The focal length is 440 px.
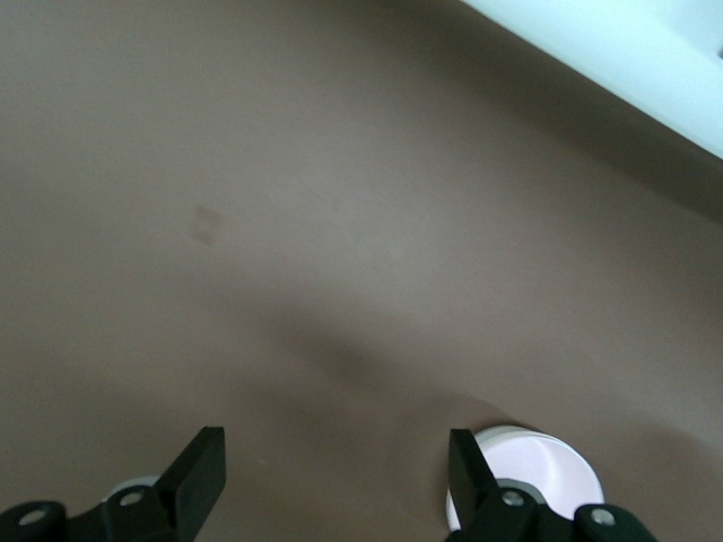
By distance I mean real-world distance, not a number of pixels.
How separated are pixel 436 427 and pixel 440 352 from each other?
0.066m

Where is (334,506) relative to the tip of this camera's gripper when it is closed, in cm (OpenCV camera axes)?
(-1.6, 14.1, 21.9)

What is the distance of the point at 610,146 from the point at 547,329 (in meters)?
0.168

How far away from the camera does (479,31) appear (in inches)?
14.63

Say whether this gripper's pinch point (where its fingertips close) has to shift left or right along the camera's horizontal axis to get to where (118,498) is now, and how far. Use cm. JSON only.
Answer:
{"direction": "left", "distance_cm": 5.0}

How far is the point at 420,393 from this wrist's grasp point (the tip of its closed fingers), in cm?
22.8

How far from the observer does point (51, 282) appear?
373 millimetres

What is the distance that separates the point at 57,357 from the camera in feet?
1.232

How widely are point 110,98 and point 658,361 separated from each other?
1.726 ft

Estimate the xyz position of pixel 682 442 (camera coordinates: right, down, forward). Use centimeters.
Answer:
(28.2, 14.7, 38.4)

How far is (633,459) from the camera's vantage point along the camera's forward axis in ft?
1.263

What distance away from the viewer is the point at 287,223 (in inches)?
14.75

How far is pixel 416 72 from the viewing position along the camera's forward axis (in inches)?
14.64

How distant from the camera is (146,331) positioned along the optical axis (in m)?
0.376

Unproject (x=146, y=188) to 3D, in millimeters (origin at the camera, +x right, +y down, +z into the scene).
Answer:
(-187, -75, 372)

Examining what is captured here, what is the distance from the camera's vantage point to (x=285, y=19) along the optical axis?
36.9 centimetres

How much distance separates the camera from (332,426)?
381 millimetres

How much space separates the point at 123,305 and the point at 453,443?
334mm

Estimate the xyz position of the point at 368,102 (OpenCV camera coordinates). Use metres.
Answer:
(0.003, -0.148, 0.372)

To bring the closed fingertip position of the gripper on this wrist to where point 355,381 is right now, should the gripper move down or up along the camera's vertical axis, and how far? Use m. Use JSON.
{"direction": "down", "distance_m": 0.029}

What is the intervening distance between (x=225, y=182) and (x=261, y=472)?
0.254 metres

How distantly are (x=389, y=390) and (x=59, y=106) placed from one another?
371 millimetres
